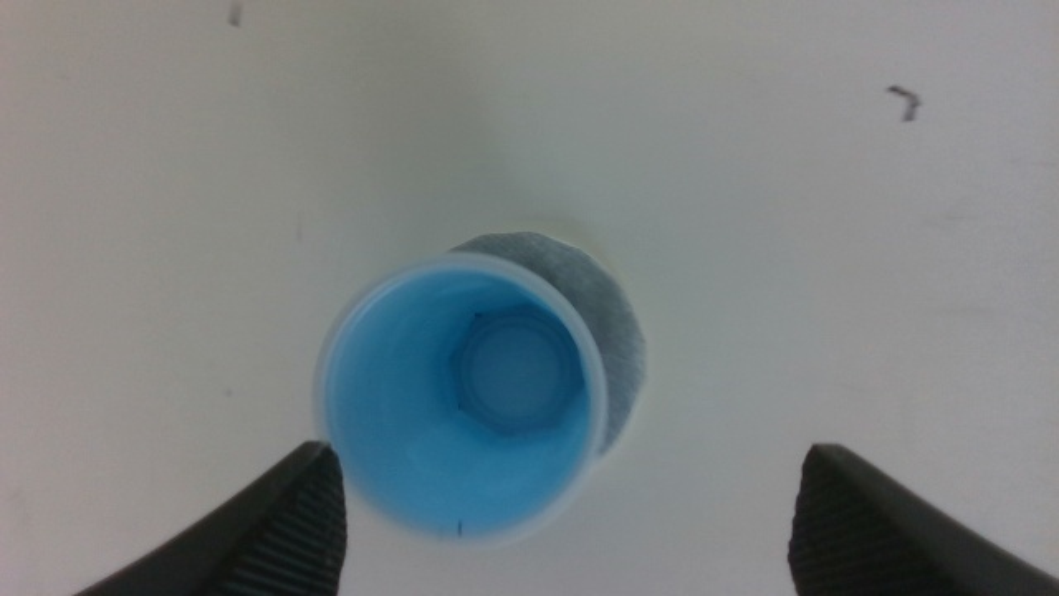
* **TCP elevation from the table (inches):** 5.1
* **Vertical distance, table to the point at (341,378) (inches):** 3.1
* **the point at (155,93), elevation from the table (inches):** 0.0
